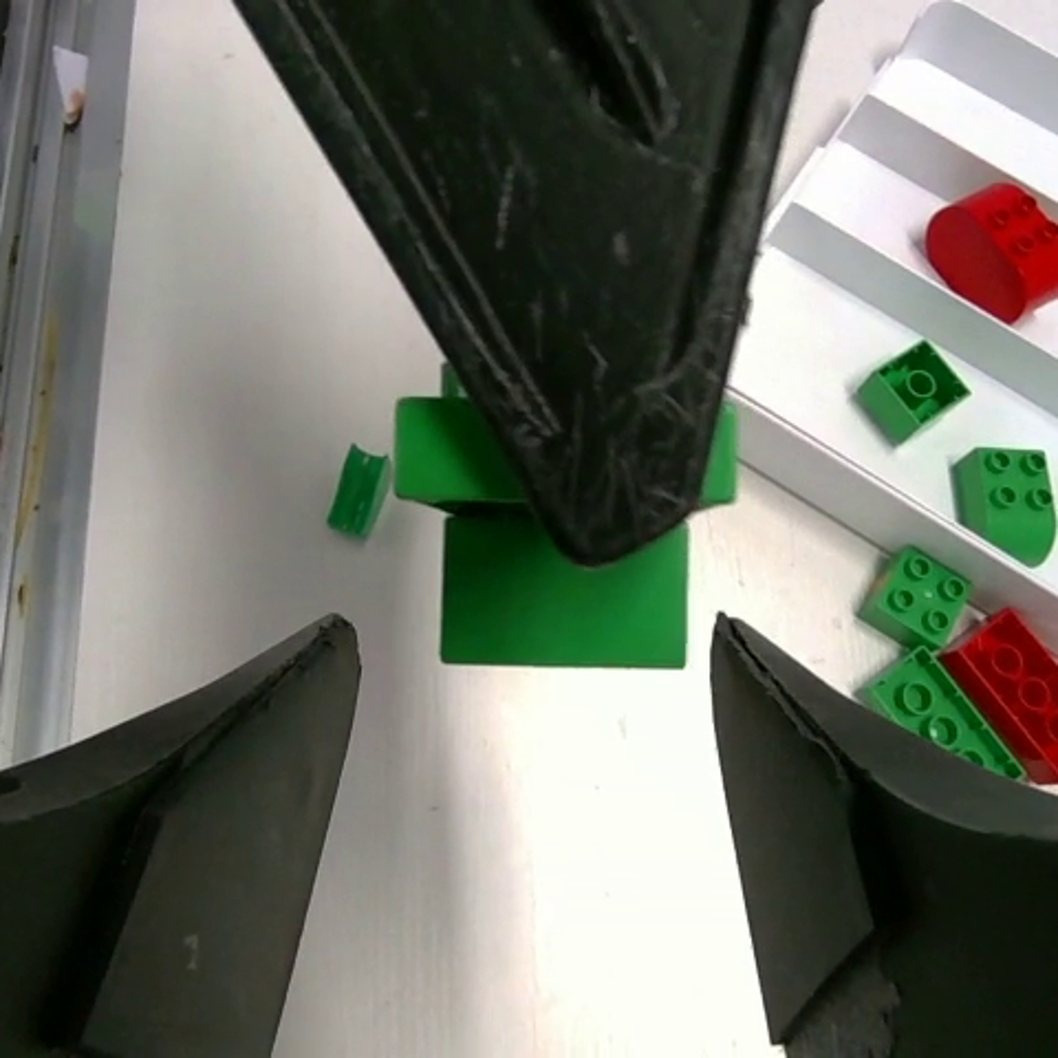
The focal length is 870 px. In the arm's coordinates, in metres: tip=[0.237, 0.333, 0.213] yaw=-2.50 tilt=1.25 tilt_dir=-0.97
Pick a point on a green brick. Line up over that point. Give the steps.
Green brick: at (1001, 483)
Spot straight below the gripper: (532, 637)
Error right in the picture ≈ 0.207 m
Error up in the picture ≈ 0.112 m
Picture right, in the arm's axes = (cos(yaw), sin(yaw)) = (cos(-2.50), sin(-2.50)) = (-0.801, -0.598)
Picture up, in the arm's axes = (-sin(yaw), cos(yaw)) = (0.598, -0.801)
Move = error right × picture right + error up × picture up = 0.207 × (-0.801, -0.598) + 0.112 × (0.598, -0.801) = (-0.099, -0.213) m
Target = tip + move = (0.237, 0.333) + (-0.099, -0.213) = (0.138, 0.120) m
Distance to move = √((-0.099)² + (-0.213)²) = 0.235 m
Already lined up (within 0.02 m)? 0.235 ≥ 0.02, so no
